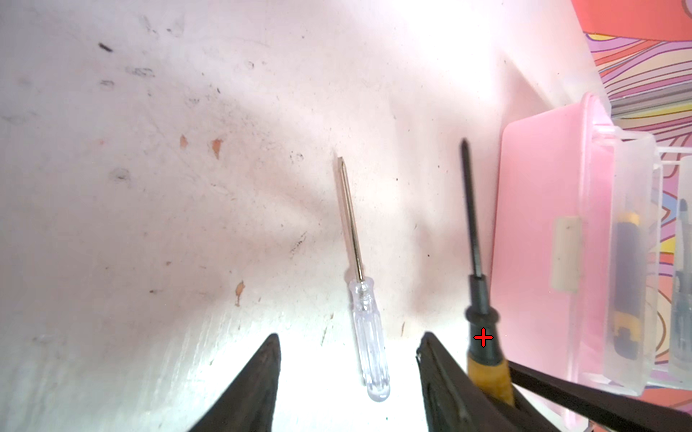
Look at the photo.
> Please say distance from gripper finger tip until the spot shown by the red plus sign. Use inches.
Approx. 3.0 inches
